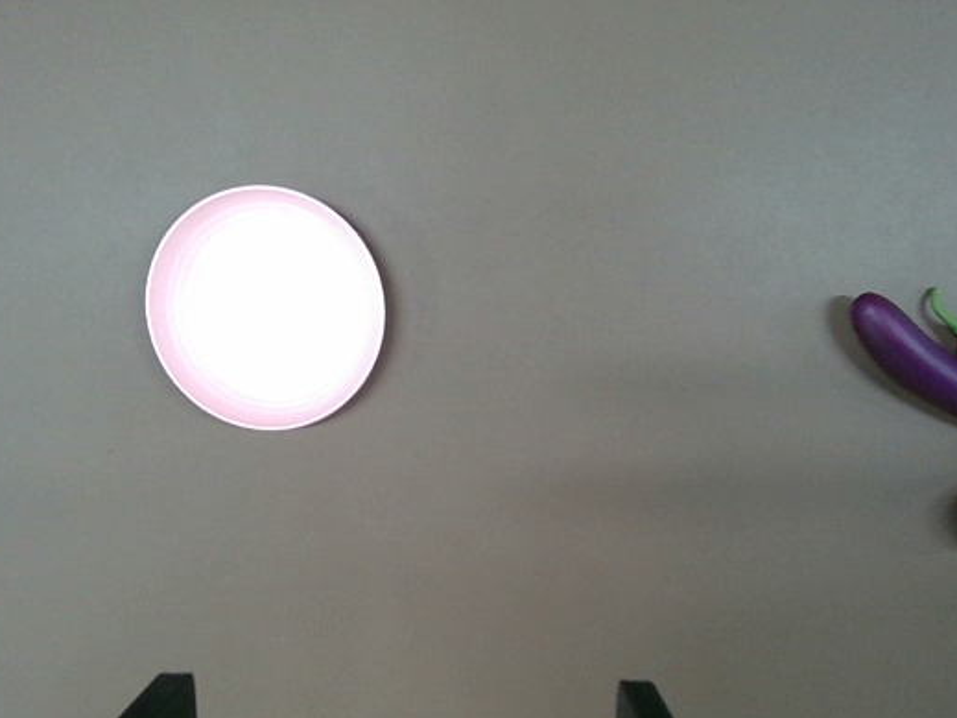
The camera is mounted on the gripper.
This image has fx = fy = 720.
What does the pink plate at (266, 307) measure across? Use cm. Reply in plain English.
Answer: The width across the pink plate at (266, 307) works out to 19.8 cm.
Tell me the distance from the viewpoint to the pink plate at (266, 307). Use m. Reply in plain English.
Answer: The distance between the lens and the pink plate at (266, 307) is 0.599 m.
